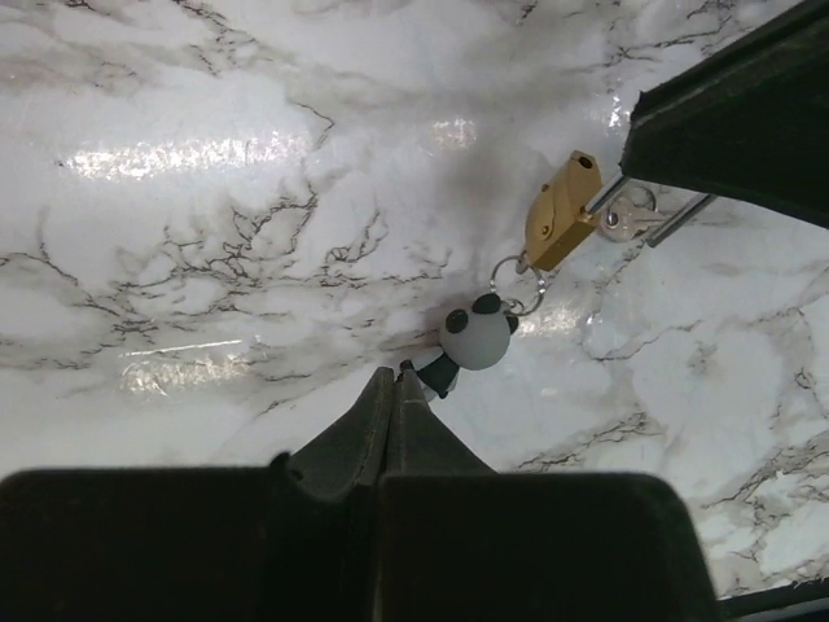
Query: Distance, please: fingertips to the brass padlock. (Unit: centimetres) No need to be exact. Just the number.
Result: 7
